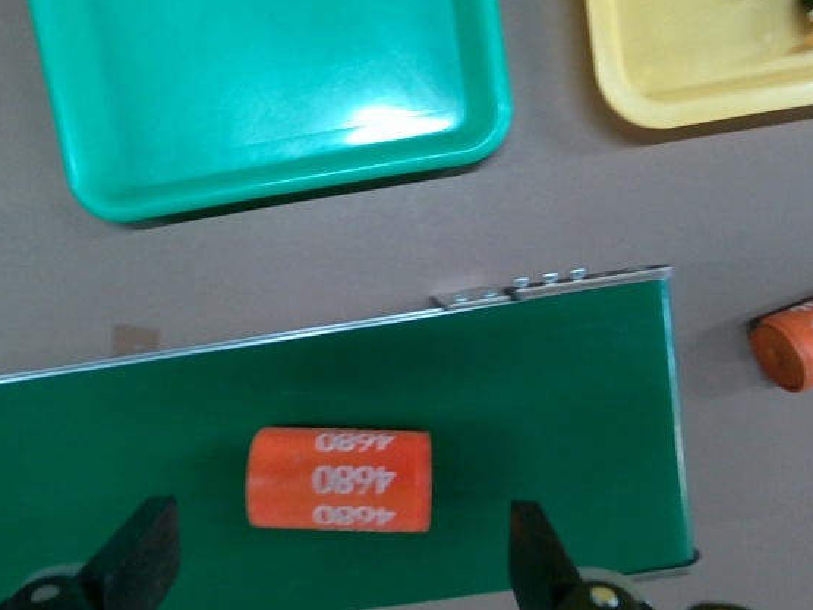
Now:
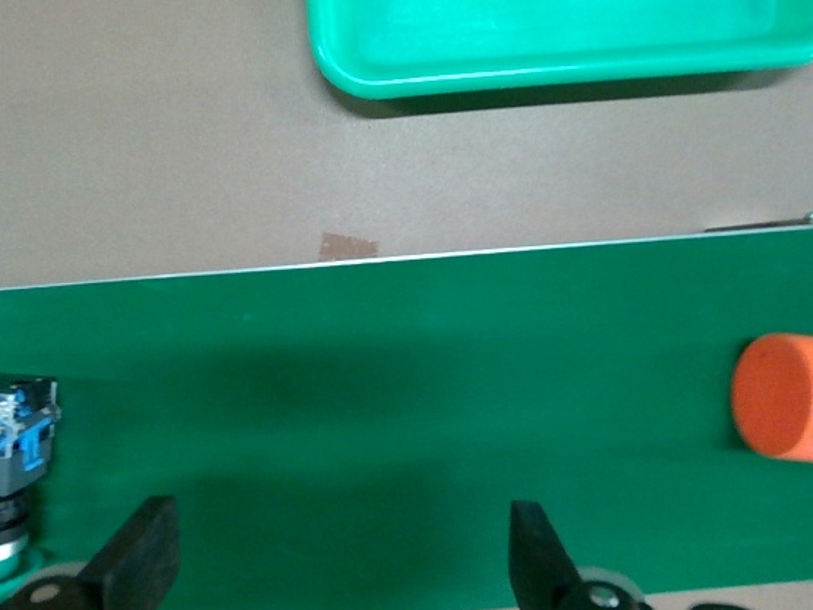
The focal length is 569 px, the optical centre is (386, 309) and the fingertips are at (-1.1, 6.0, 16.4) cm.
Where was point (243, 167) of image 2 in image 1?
[33, 279]
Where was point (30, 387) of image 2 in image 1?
out of view
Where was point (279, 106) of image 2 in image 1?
[63, 225]
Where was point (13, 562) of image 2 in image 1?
out of view
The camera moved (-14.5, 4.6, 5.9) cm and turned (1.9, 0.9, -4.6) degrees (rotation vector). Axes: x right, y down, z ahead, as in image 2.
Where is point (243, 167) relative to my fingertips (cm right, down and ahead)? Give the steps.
Same point in image 1: (33, 279)
Lens distortion: small
Without the rotation = (33, 279) rotated by (-1.9, -0.9, 4.6) degrees = (24, 269)
Disparity in x = 24 − 243 = -219 px
Pixels from centre = 24 − 386 = -362 px
Depth = (focal length × move right − pixels from centre × move ahead) / disparity = (569 × (-14.5) − (-362) × 5.9) / (-219) = (-8250.5 − (-2135.8)) / (-219) = -6114.7 / (-219) = 27.9 cm
Right of the camera = (x − centre x) × depth / focal length = (243 − 386) × 27.9 / 569 = -7.0 cm
Down from the camera = (y − centre y) × depth / focal length = (167 − 309) × 27.9 / 569 = -7.0 cm
Offset = (right, down, depth) − fingertips = (-7.0, -7.0, 27.9) − (-1.1, 6.0, 16.4) = (-5.9, -13.0, 11.5) cm
Would closing now pinch that exact spot? no
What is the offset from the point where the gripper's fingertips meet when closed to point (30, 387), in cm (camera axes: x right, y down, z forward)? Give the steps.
Same point in image 1: out of view, so can't triangulate
Depth by eye ≈ 21.1 cm
Right of the camera ≈ -13.4 cm
Down from the camera ≈ 3.0 cm
Offset = (right, down, depth) − fingertips = (-13.4, 3.0, 21.1) − (-1.1, 6.0, 16.4) = (-12.3, -3.0, 4.7) cm
Would closing now pinch that exact spot? no
